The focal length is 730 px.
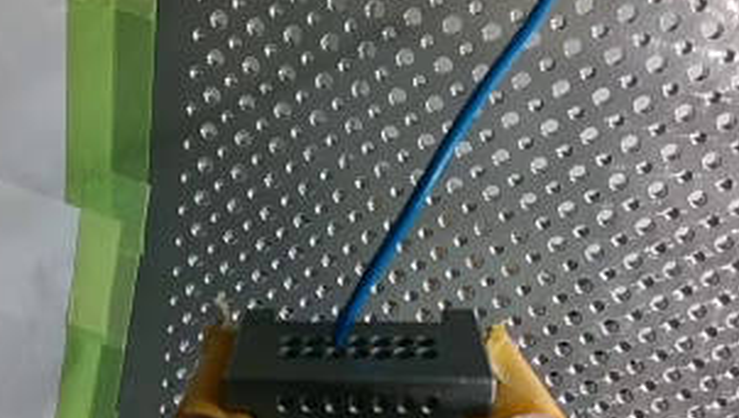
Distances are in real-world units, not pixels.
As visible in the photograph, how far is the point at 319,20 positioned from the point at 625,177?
0.581 ft

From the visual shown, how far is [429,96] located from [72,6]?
199 millimetres

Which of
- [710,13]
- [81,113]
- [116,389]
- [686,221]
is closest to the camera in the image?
[710,13]

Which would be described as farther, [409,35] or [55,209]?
[55,209]

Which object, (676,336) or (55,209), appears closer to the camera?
(676,336)

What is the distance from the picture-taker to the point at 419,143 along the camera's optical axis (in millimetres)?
395

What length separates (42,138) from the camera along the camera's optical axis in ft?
1.407

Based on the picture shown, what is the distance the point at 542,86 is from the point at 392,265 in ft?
0.412

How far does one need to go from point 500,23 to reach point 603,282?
149 mm

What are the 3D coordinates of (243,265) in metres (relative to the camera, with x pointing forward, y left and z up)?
(0.433, 0.075, -0.033)

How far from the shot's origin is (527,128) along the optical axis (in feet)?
1.260

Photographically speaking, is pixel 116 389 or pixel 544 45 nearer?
pixel 544 45

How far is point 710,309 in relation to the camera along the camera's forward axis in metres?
0.399

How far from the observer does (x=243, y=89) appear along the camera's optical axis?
401mm

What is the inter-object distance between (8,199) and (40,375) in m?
0.124

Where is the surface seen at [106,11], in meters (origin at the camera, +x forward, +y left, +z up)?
(0.399, 0.141, 0.106)

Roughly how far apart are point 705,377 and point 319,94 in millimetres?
264

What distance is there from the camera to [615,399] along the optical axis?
0.423 metres

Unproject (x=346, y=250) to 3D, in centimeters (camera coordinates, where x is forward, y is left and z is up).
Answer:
(42.1, 1.3, -2.4)

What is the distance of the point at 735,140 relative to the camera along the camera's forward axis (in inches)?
14.63

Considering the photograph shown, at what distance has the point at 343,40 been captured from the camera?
385 millimetres

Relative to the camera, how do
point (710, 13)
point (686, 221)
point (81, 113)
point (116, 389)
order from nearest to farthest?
1. point (710, 13)
2. point (686, 221)
3. point (81, 113)
4. point (116, 389)

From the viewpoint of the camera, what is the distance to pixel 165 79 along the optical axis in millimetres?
406
